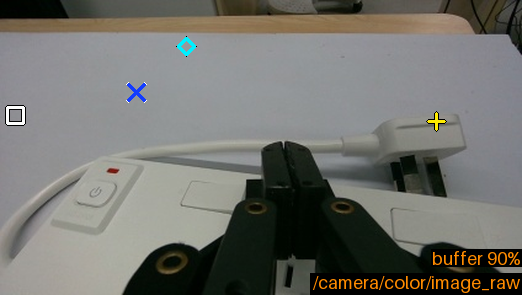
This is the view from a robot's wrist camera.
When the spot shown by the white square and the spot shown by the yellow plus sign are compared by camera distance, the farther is the spot shown by the white square.
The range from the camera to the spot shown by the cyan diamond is 283 mm.
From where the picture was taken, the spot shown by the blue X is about 232 mm away.
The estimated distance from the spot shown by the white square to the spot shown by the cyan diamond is 165 mm.
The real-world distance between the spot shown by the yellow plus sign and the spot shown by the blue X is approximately 222 mm.
